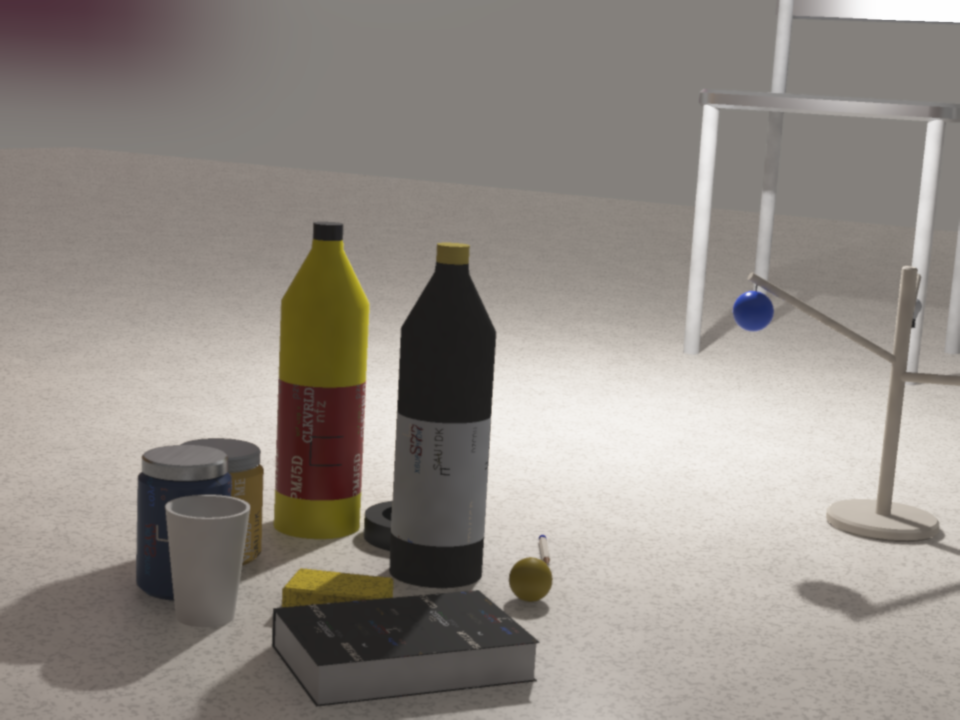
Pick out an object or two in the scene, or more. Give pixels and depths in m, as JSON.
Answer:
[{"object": "cup", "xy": [206, 556], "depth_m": 1.238}, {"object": "bottle", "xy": [321, 394], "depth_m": 1.479}]

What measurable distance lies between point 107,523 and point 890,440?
0.833m

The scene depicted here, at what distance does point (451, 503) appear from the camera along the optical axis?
4.496 ft

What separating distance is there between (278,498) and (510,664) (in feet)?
1.394

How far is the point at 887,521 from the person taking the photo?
163.6cm

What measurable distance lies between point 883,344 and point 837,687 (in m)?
1.776

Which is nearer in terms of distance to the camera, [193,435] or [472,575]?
[472,575]

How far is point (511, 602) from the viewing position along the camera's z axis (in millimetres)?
1358

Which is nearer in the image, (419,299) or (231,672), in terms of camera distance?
(231,672)

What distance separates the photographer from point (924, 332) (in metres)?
3.068

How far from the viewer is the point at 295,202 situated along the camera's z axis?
5.120 metres

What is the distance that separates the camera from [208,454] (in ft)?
4.367

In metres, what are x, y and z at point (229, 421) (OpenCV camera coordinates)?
(-0.327, 0.080, 1.975)

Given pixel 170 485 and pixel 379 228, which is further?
pixel 379 228

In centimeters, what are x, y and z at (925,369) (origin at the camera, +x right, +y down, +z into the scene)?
(78.0, 1.7, 264.9)

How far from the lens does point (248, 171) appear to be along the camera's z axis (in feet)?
21.054

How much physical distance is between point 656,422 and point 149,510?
0.972 m

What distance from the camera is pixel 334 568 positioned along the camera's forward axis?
1.422 metres
